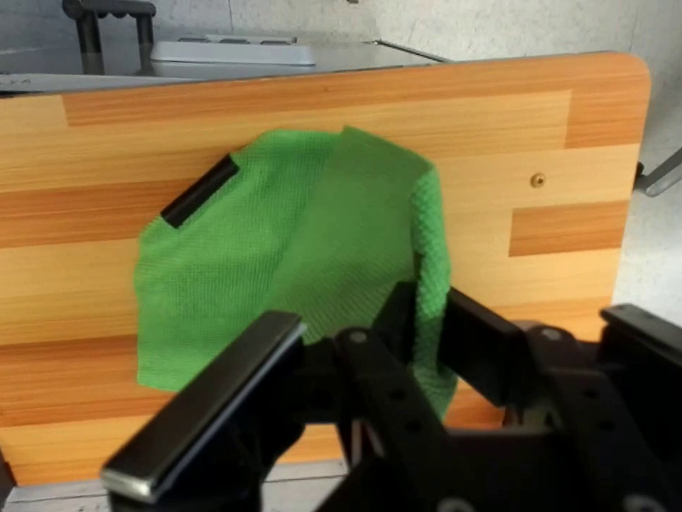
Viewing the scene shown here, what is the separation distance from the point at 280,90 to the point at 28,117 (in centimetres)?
12.3

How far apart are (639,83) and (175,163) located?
0.775 ft

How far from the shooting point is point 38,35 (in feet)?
2.550

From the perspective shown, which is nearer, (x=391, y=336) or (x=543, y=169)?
(x=391, y=336)

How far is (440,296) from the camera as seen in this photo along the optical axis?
0.152 meters

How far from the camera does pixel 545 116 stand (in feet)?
0.865

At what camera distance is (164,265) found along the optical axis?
0.907ft

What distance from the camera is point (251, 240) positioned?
0.864ft

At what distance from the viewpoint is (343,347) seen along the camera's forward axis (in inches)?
4.69

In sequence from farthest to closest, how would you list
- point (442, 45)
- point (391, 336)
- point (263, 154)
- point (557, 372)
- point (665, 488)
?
point (442, 45)
point (263, 154)
point (391, 336)
point (557, 372)
point (665, 488)

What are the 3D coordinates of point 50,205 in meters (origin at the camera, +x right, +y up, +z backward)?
(-0.152, 0.026, -0.272)

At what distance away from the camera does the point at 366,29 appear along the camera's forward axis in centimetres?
81.0

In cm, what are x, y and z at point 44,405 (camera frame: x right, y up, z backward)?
(-18.3, -9.2, -32.2)

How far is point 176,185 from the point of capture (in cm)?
27.1

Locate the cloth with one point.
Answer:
(211,284)

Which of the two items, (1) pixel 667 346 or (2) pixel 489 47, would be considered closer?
(1) pixel 667 346

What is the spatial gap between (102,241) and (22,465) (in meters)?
0.175

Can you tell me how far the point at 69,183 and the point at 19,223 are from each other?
0.037 meters
